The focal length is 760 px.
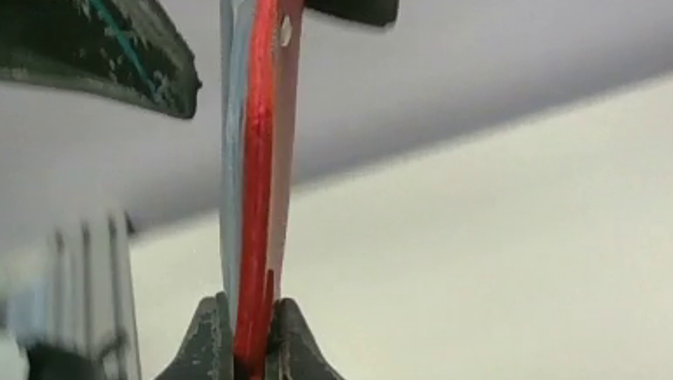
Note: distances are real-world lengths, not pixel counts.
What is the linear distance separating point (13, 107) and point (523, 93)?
52.4 cm

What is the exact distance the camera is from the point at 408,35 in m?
0.752

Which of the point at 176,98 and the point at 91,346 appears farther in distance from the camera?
the point at 91,346

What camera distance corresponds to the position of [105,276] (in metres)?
0.737

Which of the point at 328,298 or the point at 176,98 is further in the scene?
the point at 328,298

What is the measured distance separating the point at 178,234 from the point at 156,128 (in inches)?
4.41

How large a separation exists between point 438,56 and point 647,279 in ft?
0.960

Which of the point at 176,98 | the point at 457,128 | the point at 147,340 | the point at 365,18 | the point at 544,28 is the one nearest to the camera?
the point at 176,98

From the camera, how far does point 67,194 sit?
761mm

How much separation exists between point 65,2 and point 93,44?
0.44 inches

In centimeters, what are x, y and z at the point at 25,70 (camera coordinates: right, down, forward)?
(-7.8, -3.0, 18.4)

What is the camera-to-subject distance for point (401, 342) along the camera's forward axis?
0.624 meters

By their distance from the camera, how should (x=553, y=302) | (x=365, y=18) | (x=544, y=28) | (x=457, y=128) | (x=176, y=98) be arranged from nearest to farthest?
(x=176, y=98)
(x=365, y=18)
(x=553, y=302)
(x=544, y=28)
(x=457, y=128)

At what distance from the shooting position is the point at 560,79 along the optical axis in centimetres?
83.7

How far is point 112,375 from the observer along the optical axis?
0.642 m

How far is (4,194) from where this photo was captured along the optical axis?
74.0cm

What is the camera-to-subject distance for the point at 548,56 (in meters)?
0.812

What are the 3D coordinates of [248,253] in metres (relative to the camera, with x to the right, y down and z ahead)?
(-0.013, 0.010, 0.111)

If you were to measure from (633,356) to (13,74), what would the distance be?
20.51 inches

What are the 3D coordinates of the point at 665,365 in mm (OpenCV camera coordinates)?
(240, 129, 572)

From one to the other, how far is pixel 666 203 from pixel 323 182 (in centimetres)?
33.7

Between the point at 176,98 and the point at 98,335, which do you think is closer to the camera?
the point at 176,98

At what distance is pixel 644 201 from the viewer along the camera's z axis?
2.272 ft
